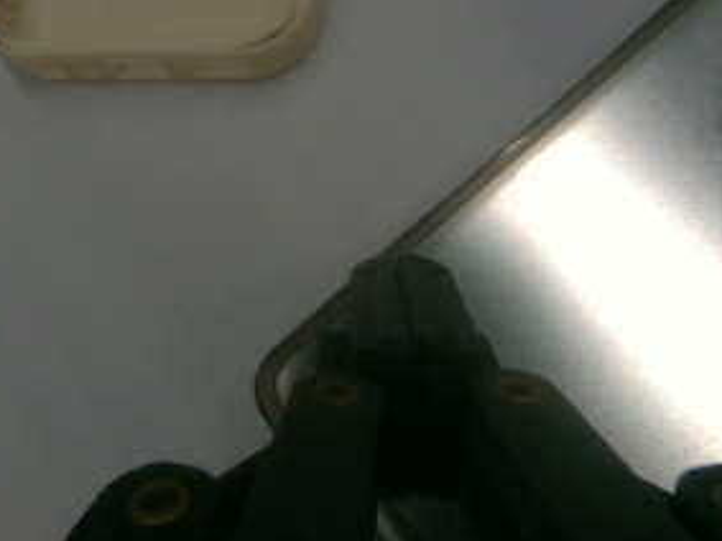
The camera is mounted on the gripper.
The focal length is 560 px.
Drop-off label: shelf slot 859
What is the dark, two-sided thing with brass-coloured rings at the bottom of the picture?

A robot gripper

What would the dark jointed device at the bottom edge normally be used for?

Grasping and moving objects

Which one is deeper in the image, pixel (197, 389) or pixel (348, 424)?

Pixel (197, 389) is the farther one.

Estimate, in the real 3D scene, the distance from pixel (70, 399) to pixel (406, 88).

Roughly 10.1 centimetres.

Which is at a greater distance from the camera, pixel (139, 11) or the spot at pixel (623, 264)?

Pixel (139, 11), I'd say.

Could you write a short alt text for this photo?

A dark gripper reaches over the corner of a shiny metal surface, with a rounded beige object at the upper left.

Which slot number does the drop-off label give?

Slot 859

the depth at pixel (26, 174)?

Around 12.9 centimetres.

